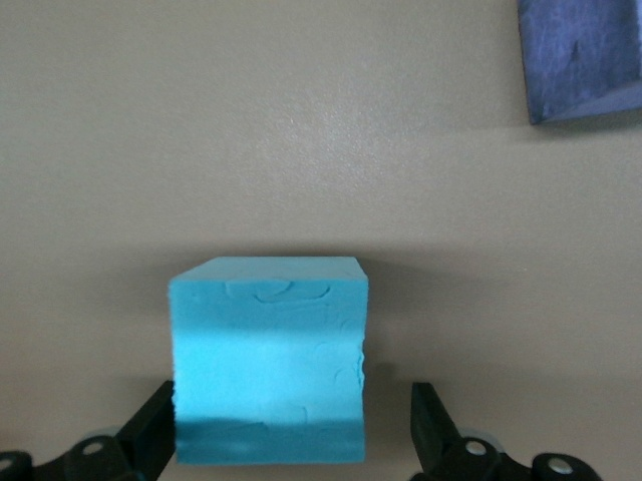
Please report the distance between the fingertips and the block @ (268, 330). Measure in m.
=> My estimate: 0.061 m.
